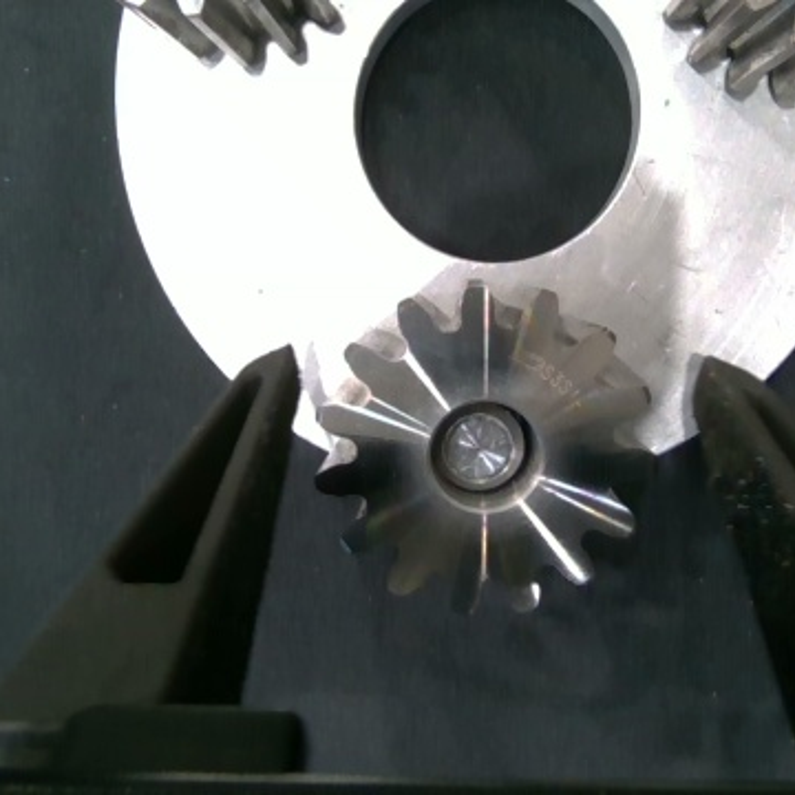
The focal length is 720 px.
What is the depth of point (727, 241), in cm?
13.1
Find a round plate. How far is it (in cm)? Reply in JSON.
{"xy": [705, 263], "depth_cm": 13.2}
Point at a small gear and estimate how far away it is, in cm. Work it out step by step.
Location: (484, 411)
Opposite edges: (339, 438), (650, 457)
Span in pixels = √((650 − 339)² + (457 − 438)²) = 312 px
Actual span ≈ 4.9 cm
Depth = focal length × actual span ÷ span in pixels = 720 × 4.9 ÷ 312 = 11.3 cm
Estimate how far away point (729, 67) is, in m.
0.124
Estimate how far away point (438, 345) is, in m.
0.112
